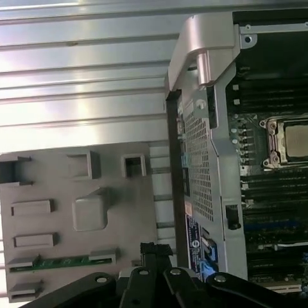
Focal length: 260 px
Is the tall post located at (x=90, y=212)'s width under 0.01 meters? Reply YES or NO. NO
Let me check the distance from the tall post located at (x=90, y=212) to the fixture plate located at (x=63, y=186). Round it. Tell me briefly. The distance is about 0.15 meters.
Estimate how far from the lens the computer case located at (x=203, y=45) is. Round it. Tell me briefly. 0.21 meters from the camera.
